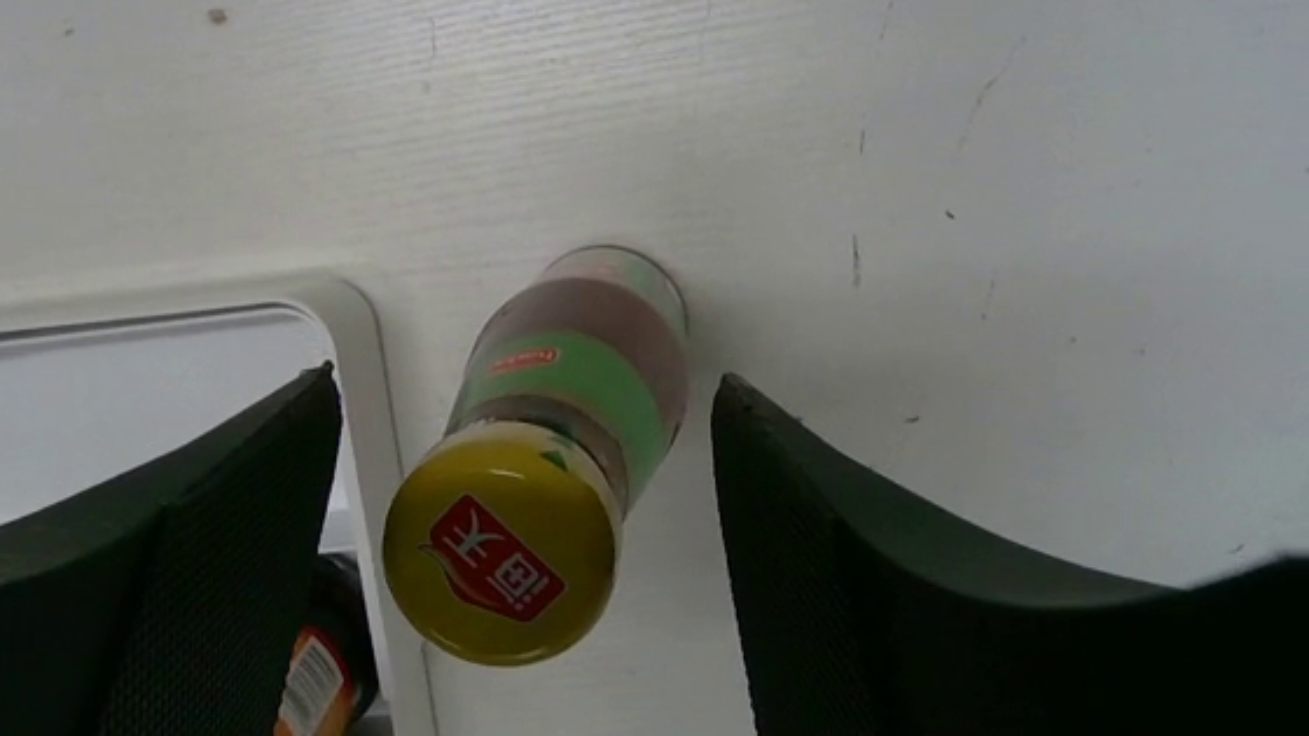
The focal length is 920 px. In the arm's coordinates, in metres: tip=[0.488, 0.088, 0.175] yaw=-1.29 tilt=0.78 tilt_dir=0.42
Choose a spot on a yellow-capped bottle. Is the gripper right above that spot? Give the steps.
Yellow-capped bottle: at (501, 529)
Where the gripper would land: (522, 393)
Gap right in the image ~ 0.001 m
Gap up in the image ~ -0.013 m
Image right, in the arm's axes = (cos(yaw), sin(yaw)) = (cos(-1.29), sin(-1.29)) = (0.277, -0.961)
Image up, in the arm's axes = (-sin(yaw), cos(yaw)) = (0.961, 0.277)
Move = gap right * image right + gap up * image up = 0.001 * (0.277, -0.961) + (-0.013) * (0.961, 0.277) = (-0.012, -0.005) m
Target = tip + move = (0.488, 0.088) + (-0.012, -0.005) = (0.476, 0.083) m
Length of the move = sqrt((-0.012)**2 + (-0.005)**2) = 0.013 m
Lined up (within 0.02 m)? 0.013 < 0.02, so yes
